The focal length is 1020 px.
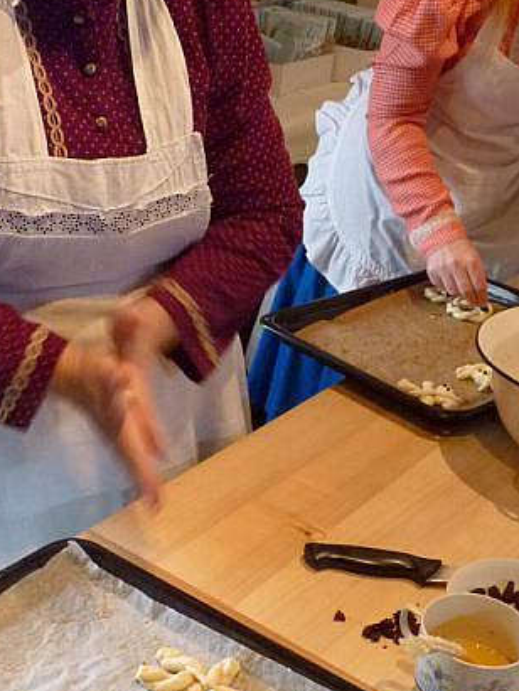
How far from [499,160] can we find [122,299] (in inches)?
32.0

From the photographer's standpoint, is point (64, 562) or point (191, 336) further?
point (191, 336)

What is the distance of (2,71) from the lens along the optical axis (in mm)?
945

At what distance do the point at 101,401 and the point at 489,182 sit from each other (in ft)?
3.22

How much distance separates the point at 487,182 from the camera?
168 cm

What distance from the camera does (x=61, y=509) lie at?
115cm

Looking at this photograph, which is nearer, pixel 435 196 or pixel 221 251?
pixel 221 251

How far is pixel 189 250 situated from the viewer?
1.14 m

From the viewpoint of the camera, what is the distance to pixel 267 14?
9.39ft

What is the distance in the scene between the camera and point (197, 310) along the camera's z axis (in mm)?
1087

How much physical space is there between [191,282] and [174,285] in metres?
0.02

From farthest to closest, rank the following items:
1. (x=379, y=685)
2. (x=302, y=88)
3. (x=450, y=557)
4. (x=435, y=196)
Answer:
(x=302, y=88) > (x=435, y=196) > (x=450, y=557) > (x=379, y=685)

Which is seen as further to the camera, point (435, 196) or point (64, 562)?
point (435, 196)

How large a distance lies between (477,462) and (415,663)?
1.14 feet

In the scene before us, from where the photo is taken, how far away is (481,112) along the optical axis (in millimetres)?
1583

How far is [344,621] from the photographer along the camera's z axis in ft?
2.94

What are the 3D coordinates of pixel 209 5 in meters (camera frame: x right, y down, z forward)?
(-0.05, -0.36, 1.09)

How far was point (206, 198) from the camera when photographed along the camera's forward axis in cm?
111

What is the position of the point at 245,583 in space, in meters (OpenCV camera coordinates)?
(-0.01, 0.22, 0.93)

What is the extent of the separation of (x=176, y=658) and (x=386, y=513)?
0.31 meters

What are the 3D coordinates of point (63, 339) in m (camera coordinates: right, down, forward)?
(-0.18, -0.01, 0.95)

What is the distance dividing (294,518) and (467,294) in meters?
0.52

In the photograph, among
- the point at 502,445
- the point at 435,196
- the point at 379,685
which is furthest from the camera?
the point at 435,196
